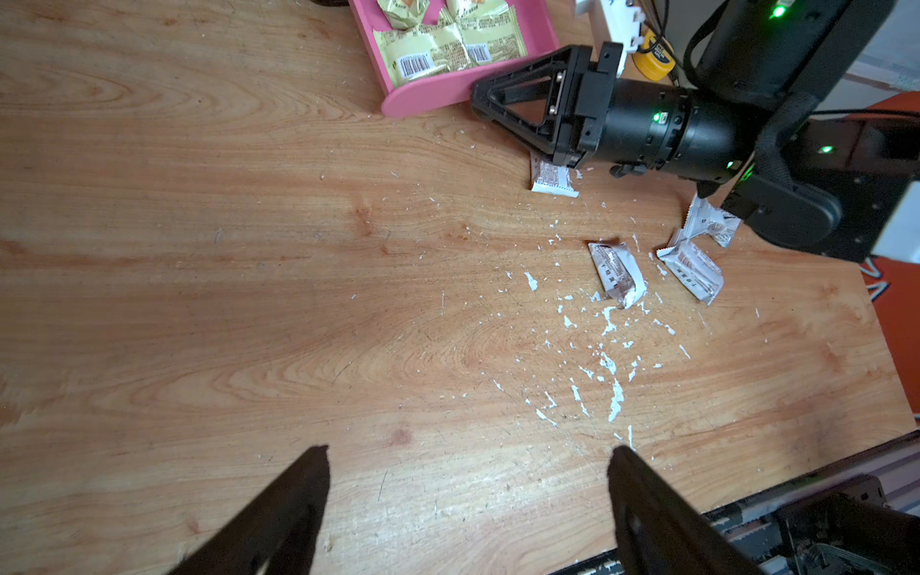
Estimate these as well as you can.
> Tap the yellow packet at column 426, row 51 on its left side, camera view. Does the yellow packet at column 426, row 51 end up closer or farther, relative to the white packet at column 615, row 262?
Closer.
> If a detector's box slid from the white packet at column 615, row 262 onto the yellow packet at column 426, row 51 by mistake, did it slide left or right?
Left.
